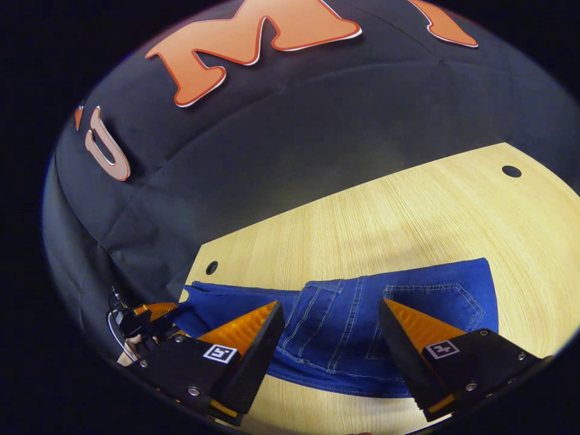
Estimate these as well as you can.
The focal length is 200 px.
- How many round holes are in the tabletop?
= There are two round holes visible in the tabletop.
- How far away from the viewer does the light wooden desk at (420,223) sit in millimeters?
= 275
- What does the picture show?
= A fisheye view of a gripper with black and orange fingers over blue denim on a light wooden table, with a dark backdrop bearing large orange letters behind it.
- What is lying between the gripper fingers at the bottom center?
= Folded blue denim jeans.
